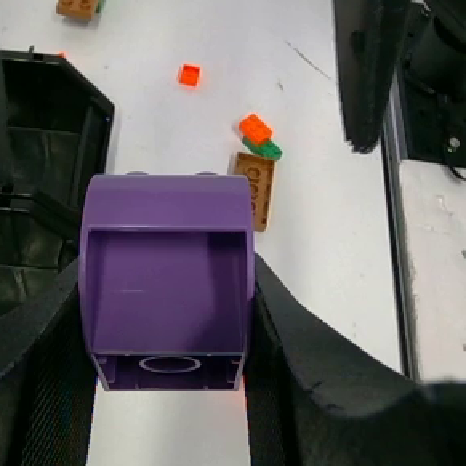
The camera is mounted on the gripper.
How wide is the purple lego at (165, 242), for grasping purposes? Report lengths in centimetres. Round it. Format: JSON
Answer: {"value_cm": 3}
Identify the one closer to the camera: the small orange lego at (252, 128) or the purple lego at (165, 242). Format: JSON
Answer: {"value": "purple lego"}
